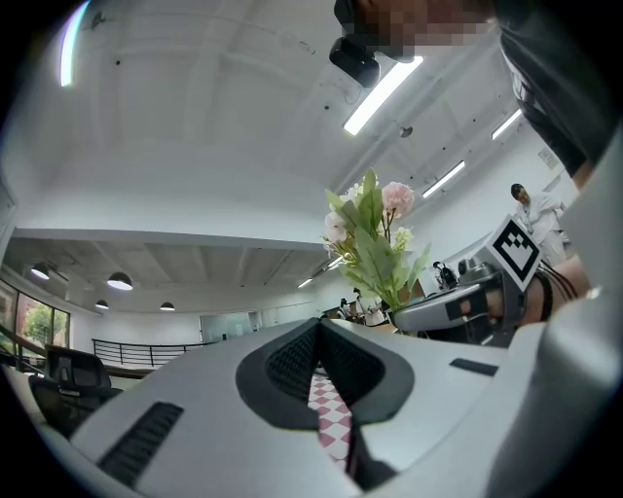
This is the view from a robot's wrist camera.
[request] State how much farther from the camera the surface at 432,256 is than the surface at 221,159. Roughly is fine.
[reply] 201 centimetres
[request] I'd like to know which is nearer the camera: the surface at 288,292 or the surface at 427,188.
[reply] The surface at 427,188
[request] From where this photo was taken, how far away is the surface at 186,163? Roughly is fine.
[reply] 165 centimetres
